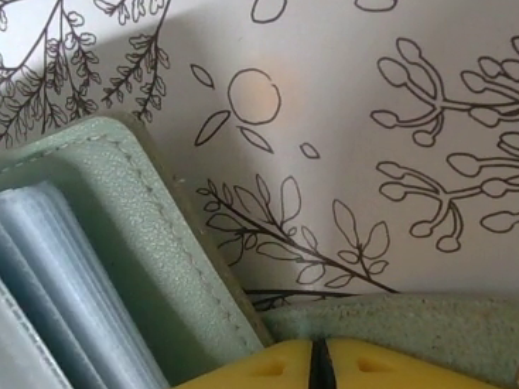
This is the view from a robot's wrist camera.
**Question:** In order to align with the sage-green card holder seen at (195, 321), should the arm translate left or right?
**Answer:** The sage-green card holder seen at (195, 321)? left.

